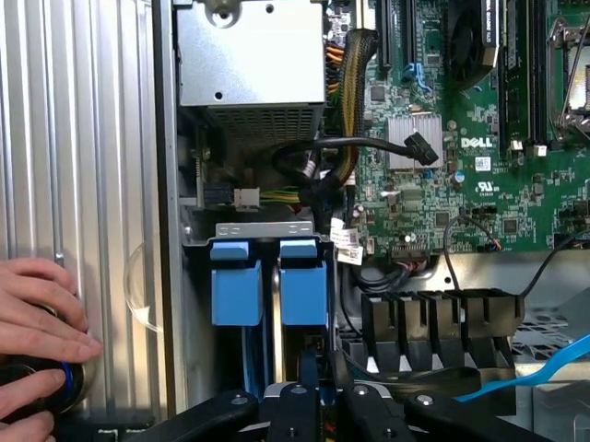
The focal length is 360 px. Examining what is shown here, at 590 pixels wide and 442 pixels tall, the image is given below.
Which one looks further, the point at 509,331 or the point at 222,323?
the point at 509,331

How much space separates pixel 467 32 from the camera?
0.836ft

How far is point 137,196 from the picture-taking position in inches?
12.96

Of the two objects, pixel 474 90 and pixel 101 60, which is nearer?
pixel 474 90

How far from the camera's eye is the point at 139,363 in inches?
13.01

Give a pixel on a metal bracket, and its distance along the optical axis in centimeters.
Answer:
[263, 229], 16.8 centimeters

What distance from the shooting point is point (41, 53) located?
32.5cm

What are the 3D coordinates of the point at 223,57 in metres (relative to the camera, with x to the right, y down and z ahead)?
(-0.031, -0.073, 0.157)

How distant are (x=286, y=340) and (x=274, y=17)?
5.83 inches

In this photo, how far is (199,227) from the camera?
0.630 ft

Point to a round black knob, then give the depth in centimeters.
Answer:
(76, 383), 31.3 centimeters

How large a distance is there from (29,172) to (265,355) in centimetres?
29.0

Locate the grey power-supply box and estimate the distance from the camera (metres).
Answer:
(250, 65), 0.157 metres

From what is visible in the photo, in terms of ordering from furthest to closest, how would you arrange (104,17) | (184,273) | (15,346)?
(104,17), (15,346), (184,273)

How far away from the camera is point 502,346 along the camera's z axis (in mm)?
232

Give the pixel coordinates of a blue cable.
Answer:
(544, 368)

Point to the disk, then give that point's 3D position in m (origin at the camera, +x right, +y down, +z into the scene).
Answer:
[304, 280], at (0.005, 0.026, 0.169)

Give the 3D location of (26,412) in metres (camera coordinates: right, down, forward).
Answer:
(-0.210, 0.146, 0.281)

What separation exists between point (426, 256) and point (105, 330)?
0.966ft

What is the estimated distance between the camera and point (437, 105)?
1.002ft

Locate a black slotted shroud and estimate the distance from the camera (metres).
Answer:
[442, 323], 0.233 metres

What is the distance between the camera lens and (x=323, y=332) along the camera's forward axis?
0.572ft

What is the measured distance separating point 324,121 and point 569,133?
210mm
